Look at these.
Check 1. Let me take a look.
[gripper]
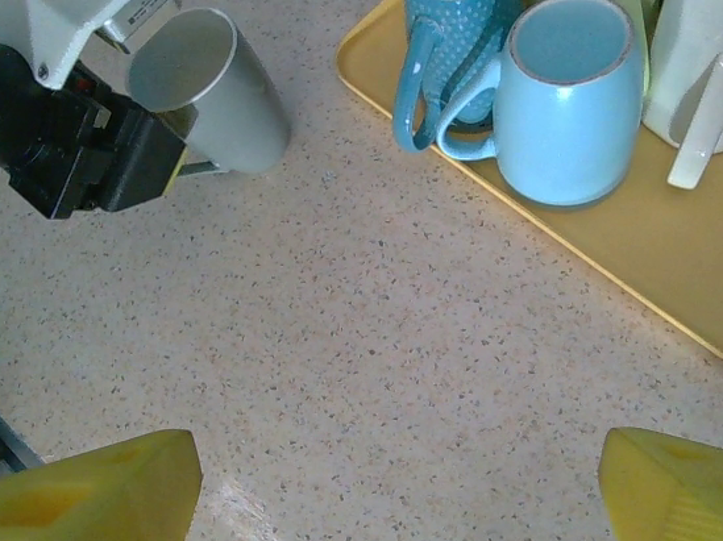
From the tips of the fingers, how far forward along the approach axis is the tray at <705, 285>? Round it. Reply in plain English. Something like 0.18 metres.
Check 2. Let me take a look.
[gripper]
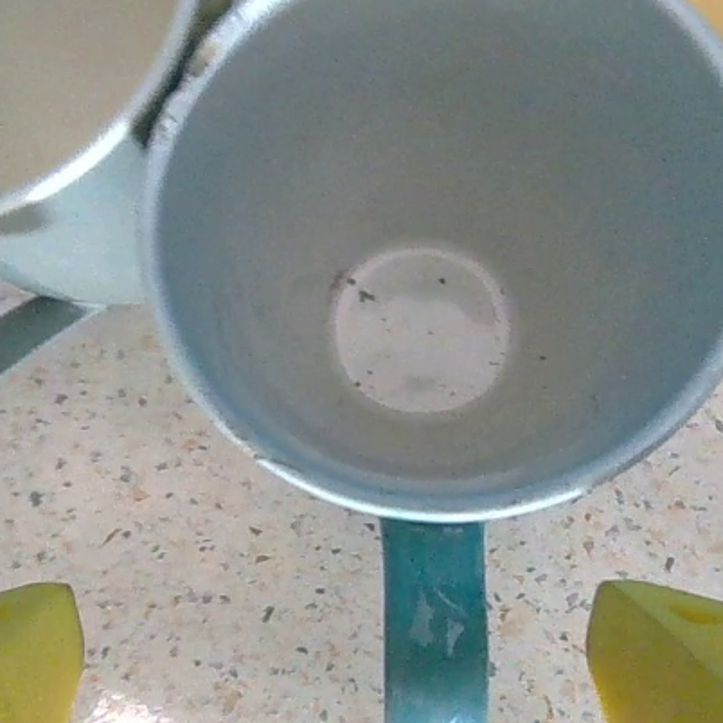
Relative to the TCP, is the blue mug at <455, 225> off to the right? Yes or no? yes
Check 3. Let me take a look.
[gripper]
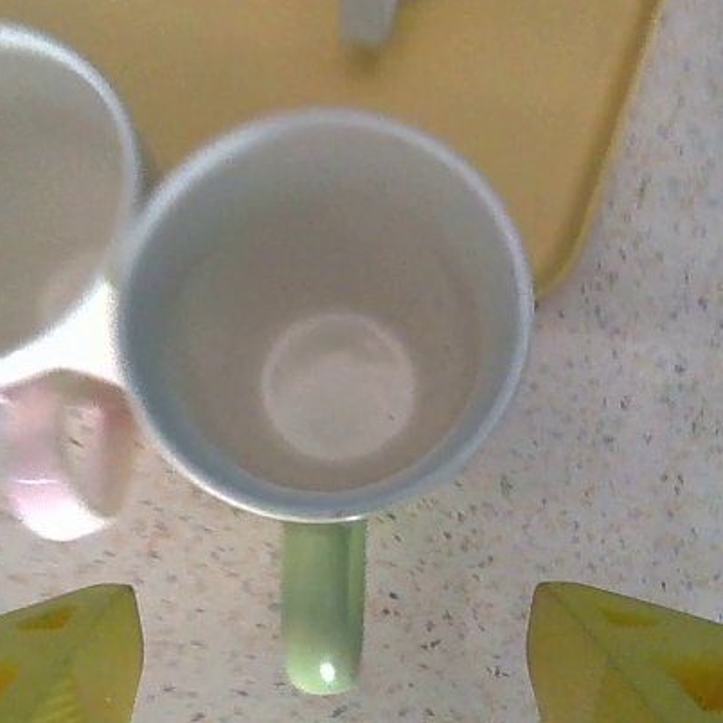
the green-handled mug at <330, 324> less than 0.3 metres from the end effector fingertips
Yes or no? yes
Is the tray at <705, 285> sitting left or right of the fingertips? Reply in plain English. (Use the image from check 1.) Looks like right.
